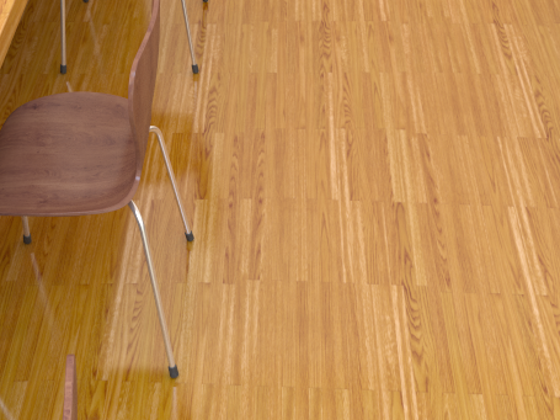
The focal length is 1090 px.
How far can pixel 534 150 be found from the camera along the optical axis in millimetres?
2731

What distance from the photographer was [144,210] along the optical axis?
2.59 metres

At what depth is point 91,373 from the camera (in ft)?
7.19

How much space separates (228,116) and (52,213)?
1011mm

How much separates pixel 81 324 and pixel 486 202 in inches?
38.3

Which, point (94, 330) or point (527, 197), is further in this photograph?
point (527, 197)

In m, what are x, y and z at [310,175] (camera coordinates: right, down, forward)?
(0.08, -0.08, 2.67)

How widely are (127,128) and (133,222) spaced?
1.36 ft

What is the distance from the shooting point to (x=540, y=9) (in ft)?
10.8

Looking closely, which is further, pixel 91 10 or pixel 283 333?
pixel 91 10

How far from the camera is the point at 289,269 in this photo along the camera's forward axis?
241 cm

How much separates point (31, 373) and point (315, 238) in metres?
0.69

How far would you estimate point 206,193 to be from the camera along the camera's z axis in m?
2.62

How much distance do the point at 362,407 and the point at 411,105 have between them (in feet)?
3.46

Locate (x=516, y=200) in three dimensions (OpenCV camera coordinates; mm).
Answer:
(565, -23, 2578)

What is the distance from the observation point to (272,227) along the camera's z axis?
2523 millimetres

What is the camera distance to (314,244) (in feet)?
8.11

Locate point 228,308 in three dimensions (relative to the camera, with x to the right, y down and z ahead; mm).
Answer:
(-107, 207, 2322)

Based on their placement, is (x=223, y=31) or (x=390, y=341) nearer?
(x=390, y=341)

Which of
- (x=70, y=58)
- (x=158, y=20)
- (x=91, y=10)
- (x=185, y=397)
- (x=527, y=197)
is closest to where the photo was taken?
(x=158, y=20)

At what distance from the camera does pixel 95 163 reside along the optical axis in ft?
6.92

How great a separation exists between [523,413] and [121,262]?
94cm

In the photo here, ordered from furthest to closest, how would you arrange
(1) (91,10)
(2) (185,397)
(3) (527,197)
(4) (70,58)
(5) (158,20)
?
(1) (91,10), (4) (70,58), (3) (527,197), (2) (185,397), (5) (158,20)
